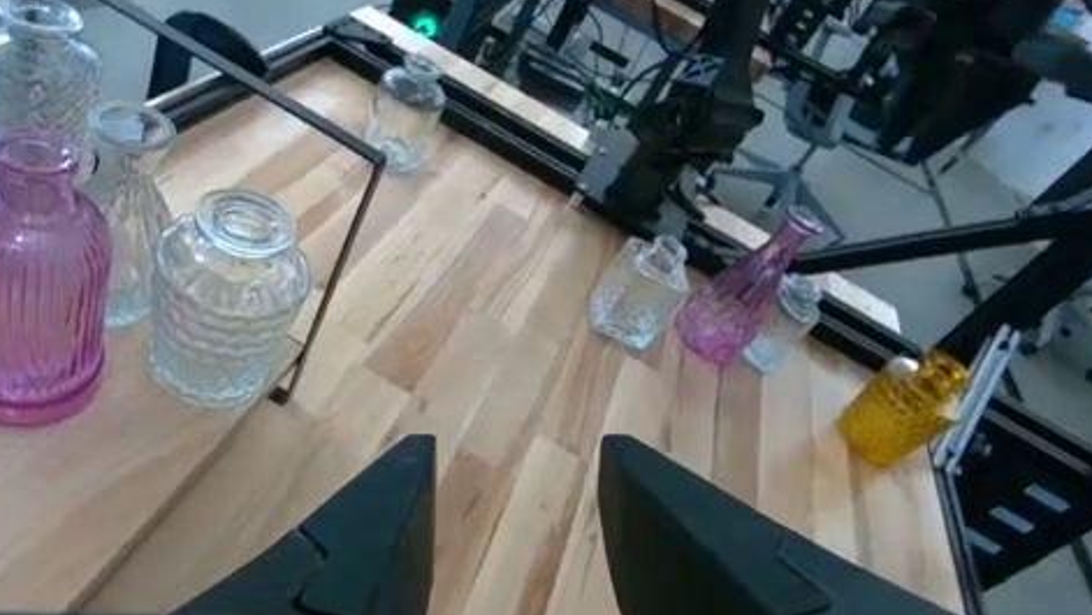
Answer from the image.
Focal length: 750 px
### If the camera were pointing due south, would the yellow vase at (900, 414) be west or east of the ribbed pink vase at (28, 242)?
west

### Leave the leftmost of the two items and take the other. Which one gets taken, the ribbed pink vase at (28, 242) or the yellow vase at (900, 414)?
the yellow vase

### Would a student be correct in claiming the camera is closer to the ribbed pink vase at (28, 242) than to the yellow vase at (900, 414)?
yes

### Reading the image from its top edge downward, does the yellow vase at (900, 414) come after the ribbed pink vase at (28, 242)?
yes

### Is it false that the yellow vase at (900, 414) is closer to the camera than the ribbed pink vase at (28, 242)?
yes

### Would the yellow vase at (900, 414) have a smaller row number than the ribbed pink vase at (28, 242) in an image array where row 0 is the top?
no

